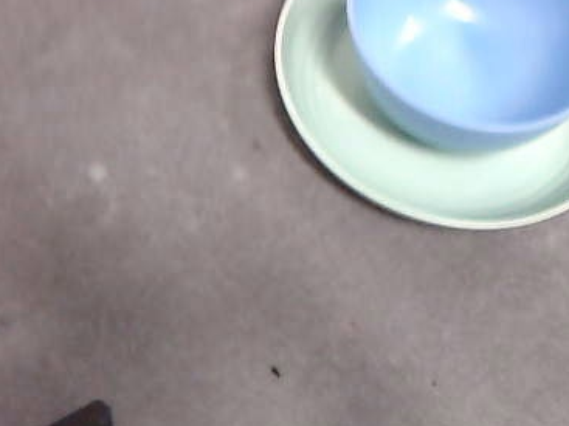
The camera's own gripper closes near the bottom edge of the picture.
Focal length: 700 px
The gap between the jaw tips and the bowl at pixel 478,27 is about 34 cm.
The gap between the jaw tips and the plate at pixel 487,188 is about 27 cm.
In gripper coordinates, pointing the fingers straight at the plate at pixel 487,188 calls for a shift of 6 cm right and 3 cm down.
